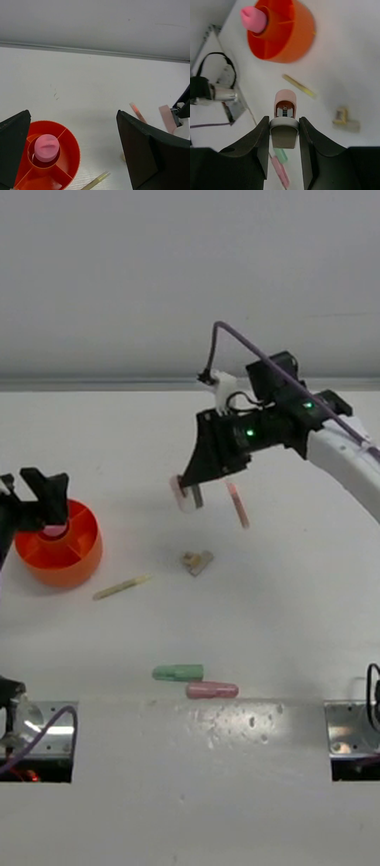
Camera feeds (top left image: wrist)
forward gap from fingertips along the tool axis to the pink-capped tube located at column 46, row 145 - 0.021 m
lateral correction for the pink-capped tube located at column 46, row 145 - Left: 0.048 m
